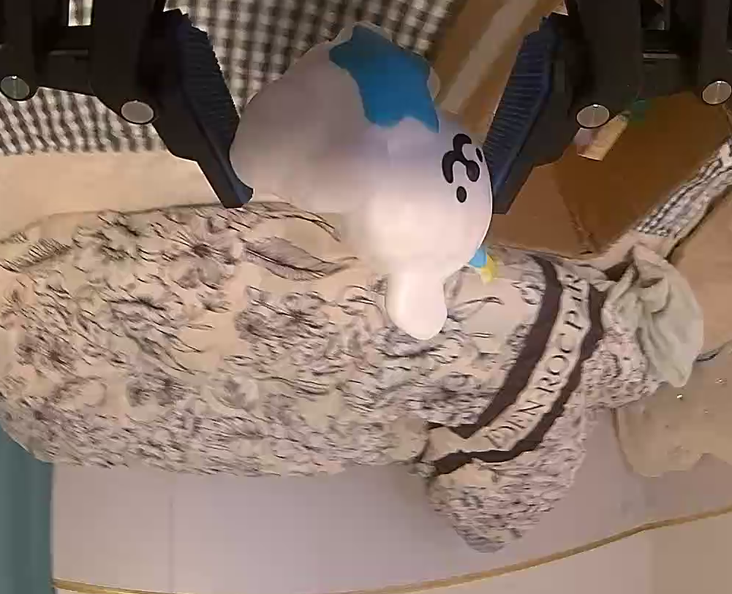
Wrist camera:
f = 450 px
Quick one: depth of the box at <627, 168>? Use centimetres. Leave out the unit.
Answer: 41.0
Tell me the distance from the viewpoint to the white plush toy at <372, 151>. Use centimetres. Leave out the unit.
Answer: 7.8
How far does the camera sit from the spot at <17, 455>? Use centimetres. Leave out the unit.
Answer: 91.9
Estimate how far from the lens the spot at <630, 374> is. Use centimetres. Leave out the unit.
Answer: 67.4
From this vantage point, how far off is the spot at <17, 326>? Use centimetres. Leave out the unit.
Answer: 50.4
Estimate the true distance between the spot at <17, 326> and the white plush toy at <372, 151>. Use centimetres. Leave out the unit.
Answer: 66.0
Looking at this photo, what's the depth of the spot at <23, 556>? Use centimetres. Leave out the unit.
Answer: 79.0
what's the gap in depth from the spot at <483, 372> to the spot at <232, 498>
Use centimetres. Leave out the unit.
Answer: 45.4
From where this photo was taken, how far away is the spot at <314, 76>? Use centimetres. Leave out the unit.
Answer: 7.7
